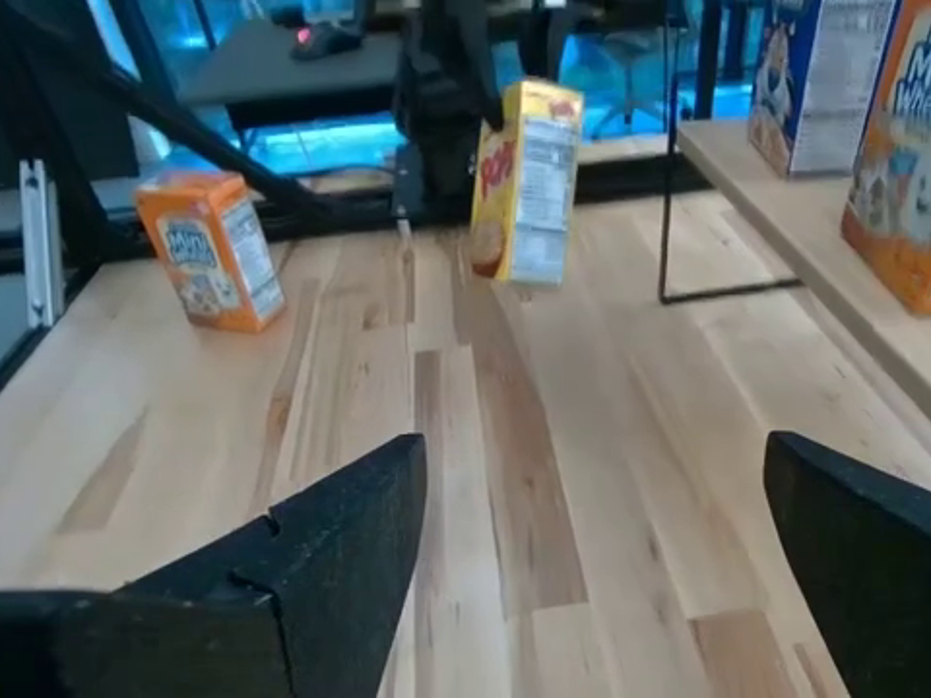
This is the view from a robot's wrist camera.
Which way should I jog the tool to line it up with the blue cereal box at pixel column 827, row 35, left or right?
Pretty sure it's right.
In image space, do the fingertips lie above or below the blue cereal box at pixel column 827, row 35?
In the camera image, the fingertips are below the blue cereal box at pixel column 827, row 35.
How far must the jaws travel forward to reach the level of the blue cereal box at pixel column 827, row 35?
Approximately 24 cm.
